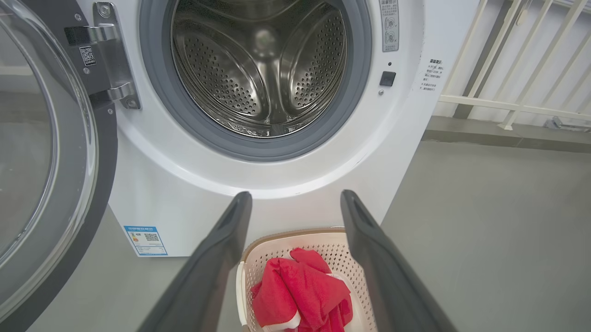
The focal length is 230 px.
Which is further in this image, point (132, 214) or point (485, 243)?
point (485, 243)

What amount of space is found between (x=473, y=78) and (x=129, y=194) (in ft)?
5.764

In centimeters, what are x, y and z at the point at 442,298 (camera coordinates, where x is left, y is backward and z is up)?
(-35.5, -52.2, -33.5)

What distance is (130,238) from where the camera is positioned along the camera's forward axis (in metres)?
0.498

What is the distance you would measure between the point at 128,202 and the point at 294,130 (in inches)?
14.14

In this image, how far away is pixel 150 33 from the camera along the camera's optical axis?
299 millimetres

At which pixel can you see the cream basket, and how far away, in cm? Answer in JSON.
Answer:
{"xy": [332, 242], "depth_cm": 52.3}

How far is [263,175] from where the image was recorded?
0.453 metres

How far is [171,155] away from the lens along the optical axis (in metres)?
0.406

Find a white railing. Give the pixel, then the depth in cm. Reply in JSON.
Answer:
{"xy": [517, 73], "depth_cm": 124.1}

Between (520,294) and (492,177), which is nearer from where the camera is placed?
(520,294)

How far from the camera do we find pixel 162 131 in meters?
0.381

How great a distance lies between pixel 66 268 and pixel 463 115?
1902 millimetres

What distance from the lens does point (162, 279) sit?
50.6 cm

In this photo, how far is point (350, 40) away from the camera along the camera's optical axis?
338 millimetres

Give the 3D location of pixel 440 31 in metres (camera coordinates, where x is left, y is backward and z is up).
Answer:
(-0.211, -0.317, 0.187)

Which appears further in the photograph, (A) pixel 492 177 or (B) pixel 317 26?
(A) pixel 492 177

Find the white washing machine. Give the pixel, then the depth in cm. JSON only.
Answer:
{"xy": [194, 203], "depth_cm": 45.1}

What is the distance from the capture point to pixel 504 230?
2.474 ft

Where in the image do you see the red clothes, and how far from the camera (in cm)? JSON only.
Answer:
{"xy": [299, 295], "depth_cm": 38.1}

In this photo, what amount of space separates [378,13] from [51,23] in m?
0.388
